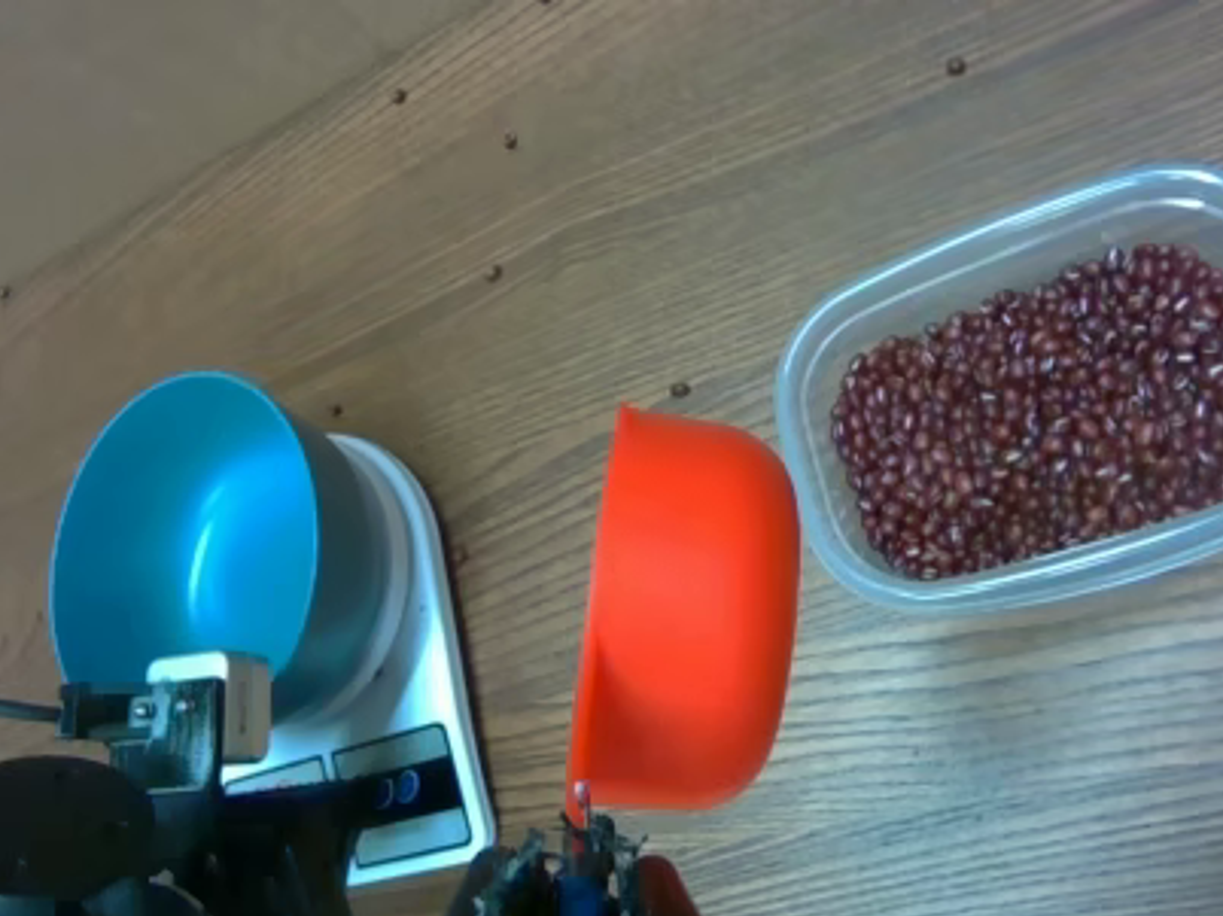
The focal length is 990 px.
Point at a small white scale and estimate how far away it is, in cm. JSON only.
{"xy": [393, 725], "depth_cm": 45.4}
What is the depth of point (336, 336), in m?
0.538
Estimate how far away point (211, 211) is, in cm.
60.4
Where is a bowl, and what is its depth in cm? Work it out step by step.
Location: (1172, 202)
Edges: (996, 217), (1132, 579)
Apparent span = √((1132 − 996)² + (579 − 217)²) = 387 px
Real span ≈ 12.0 cm
Depth = focal length × real span / apparent span = 990 × 12.0 / 387 = 30.7 cm
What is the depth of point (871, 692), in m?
0.379
